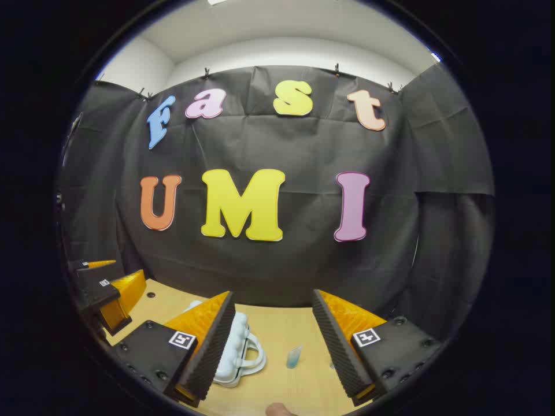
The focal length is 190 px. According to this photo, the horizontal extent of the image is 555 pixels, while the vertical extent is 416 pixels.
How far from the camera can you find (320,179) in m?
0.761

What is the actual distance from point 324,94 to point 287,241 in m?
0.820

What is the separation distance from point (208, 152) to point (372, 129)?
0.769 metres

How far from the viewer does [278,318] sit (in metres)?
0.686

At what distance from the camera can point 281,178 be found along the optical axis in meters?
0.765

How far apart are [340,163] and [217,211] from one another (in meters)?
0.573

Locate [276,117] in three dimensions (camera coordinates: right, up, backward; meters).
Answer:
(-0.003, 0.467, -0.765)

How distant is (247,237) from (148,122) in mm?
884

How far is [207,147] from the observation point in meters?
0.783

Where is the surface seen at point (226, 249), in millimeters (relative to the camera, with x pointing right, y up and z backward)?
(-219, -202, -783)

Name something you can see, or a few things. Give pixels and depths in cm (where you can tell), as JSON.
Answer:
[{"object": "table", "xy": [279, 324], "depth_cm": 63.7}, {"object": "suitcase", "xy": [238, 349]}, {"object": "small bluish skin care bottle", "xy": [293, 357]}]

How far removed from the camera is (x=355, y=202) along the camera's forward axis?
746 mm

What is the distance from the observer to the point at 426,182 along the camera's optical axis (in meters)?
0.748

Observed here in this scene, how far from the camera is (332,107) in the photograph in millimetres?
764

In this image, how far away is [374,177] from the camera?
29.80 inches
